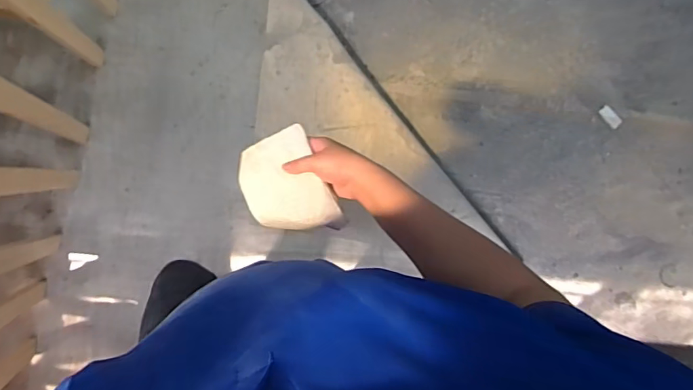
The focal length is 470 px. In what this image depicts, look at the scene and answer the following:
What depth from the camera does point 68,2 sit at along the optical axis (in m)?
1.36

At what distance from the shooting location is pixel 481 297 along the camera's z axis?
0.952 feet

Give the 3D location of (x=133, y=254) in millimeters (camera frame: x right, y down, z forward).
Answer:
(-641, 179, 1340)

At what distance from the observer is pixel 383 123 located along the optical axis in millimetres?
1490

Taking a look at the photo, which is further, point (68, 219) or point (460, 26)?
point (460, 26)

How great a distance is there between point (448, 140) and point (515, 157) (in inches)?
9.64

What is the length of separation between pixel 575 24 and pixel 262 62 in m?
1.09

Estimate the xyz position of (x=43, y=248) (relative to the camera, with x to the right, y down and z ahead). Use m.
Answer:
(-0.832, 0.147, 1.194)

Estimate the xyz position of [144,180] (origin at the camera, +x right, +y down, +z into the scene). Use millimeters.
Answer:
(-610, -46, 1341)

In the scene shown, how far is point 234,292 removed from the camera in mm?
398

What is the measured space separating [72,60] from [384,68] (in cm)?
98.0

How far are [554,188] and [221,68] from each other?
110.8 cm

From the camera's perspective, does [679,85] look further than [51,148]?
Yes

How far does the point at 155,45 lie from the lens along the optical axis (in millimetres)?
1380

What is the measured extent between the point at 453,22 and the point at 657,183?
2.814ft

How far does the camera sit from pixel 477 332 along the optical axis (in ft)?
0.85

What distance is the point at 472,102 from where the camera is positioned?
5.279 ft

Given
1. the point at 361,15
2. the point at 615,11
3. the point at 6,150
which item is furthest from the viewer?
the point at 615,11

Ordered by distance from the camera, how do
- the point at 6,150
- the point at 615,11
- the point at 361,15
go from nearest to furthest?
the point at 6,150 < the point at 361,15 < the point at 615,11

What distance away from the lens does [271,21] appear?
1407 millimetres

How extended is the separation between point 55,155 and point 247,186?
0.97m

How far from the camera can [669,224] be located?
1.67m

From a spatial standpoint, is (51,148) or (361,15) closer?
(51,148)
